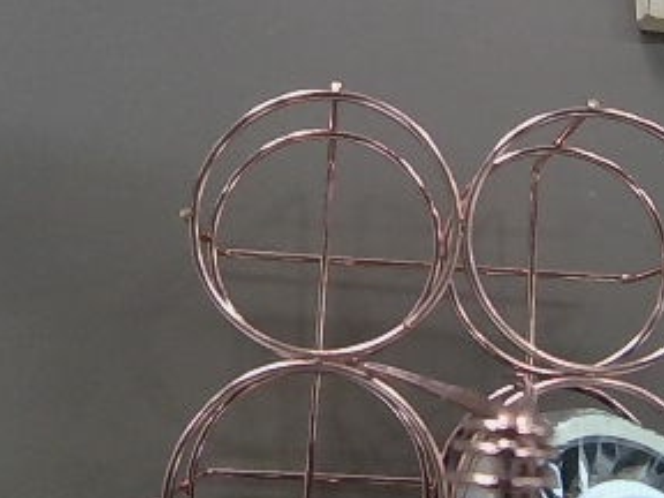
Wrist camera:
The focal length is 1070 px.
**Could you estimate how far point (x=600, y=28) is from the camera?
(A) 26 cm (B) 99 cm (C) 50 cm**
C

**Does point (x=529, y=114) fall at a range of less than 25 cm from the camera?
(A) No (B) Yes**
A

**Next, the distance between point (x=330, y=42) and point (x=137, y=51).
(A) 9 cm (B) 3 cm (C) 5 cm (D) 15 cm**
A

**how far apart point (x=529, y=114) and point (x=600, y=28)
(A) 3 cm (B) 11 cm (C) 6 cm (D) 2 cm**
C

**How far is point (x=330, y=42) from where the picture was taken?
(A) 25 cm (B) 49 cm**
B

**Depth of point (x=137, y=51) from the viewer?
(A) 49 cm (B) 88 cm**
A

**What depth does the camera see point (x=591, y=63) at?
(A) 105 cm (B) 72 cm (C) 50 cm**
C

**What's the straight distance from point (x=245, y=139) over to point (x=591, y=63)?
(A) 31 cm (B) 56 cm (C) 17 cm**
C

